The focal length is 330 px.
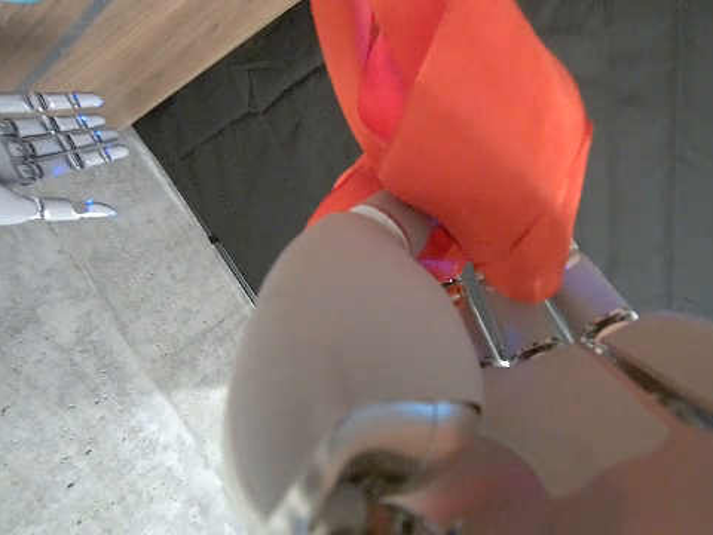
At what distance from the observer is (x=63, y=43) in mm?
497

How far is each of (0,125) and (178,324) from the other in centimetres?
63.7

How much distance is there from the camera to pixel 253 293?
1.16m

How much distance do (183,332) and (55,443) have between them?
32.5 centimetres

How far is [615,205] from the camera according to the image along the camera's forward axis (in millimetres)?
611

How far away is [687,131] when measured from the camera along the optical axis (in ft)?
1.71

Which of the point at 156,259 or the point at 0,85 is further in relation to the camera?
the point at 156,259

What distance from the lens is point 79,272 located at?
80.6 centimetres

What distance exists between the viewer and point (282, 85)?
30.29 inches

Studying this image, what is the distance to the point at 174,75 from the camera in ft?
2.26

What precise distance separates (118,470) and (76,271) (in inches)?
16.43

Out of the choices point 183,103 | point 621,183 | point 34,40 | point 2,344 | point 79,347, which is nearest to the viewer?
point 34,40

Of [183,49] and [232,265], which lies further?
[232,265]

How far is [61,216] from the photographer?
411 mm

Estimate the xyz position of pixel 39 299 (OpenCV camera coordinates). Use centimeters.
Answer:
(-63.3, 6.2, 74.0)

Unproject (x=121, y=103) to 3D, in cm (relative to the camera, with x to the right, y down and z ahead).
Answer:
(-46.1, -29.7, 72.7)

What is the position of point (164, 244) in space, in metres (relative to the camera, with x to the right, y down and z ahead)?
(-0.522, -0.055, 0.979)

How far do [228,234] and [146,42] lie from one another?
55.3cm

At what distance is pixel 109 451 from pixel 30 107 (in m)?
0.66

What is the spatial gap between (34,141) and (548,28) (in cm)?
75.3

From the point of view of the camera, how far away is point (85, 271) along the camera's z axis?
32.09 inches

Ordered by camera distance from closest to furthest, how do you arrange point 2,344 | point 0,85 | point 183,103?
point 0,85, point 2,344, point 183,103
